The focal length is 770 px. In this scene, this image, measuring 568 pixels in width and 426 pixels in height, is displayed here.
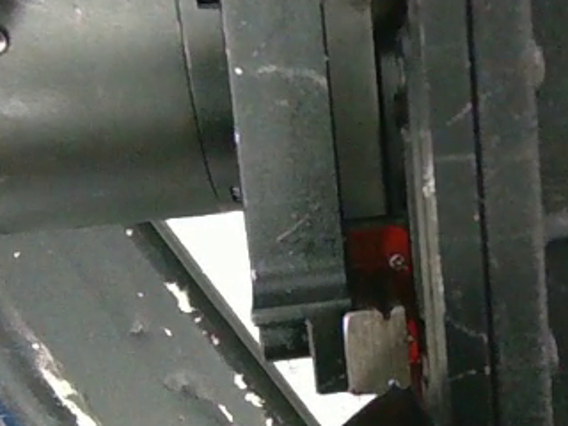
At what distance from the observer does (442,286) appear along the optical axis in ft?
0.219

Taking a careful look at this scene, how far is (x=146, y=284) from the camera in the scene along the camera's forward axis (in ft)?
0.707

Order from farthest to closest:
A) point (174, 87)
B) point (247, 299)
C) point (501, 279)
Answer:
point (247, 299) > point (174, 87) > point (501, 279)

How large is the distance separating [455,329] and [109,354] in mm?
165

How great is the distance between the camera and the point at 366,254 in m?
0.085

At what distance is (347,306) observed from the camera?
80mm

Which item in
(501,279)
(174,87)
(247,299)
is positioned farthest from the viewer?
(247,299)

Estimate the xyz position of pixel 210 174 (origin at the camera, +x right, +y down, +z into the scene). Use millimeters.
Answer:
(-8, -5, 99)

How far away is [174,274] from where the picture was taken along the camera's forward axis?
21.2cm

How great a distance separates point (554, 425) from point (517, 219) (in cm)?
2.0

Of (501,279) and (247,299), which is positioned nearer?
(501,279)

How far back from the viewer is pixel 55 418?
22.3 cm

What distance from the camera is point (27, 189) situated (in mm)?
102

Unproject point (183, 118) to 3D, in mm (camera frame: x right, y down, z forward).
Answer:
(-11, -11, 94)

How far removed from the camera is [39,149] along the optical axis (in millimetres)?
97

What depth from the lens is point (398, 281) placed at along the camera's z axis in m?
0.083

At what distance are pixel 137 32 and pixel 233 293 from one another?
121 mm

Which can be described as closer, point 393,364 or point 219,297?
point 393,364

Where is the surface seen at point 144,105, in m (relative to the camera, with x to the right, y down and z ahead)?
(-0.015, -0.012, 0.093)

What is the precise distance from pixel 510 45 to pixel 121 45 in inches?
1.79

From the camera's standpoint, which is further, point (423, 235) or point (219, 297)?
point (219, 297)
